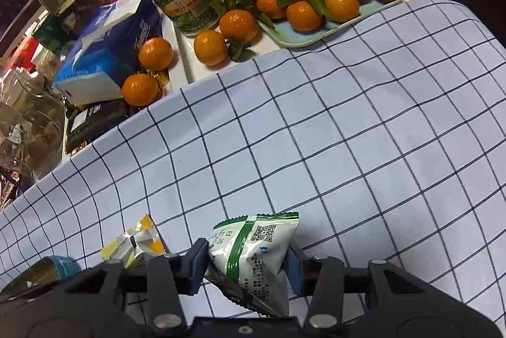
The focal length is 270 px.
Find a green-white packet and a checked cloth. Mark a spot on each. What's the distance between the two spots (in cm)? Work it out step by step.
Green-white packet: at (253, 255), depth ≈ 11.5 cm
Checked cloth: at (365, 146), depth ≈ 21.5 cm
Gap in the image plane ≈ 11.9 cm
Depth gap = 21.5 - 11.5 = 10.0 cm
Total distance = sqrt(gap in the image plane^2 + depth gap^2) = sqrt(11.9^2 + 10.0^2) = 15.5 cm
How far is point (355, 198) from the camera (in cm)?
20.6
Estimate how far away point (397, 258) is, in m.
0.182
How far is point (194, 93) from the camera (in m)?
0.264
